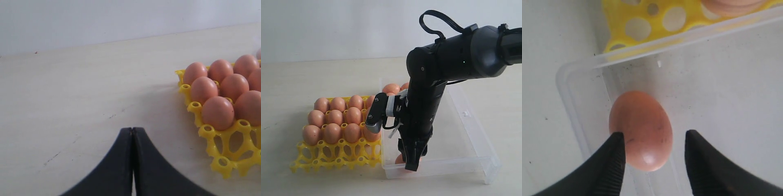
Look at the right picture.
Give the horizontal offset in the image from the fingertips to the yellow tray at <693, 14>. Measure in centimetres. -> 2.3 centimetres to the right
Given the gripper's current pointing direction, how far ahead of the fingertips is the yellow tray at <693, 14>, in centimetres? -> 2.3 centimetres
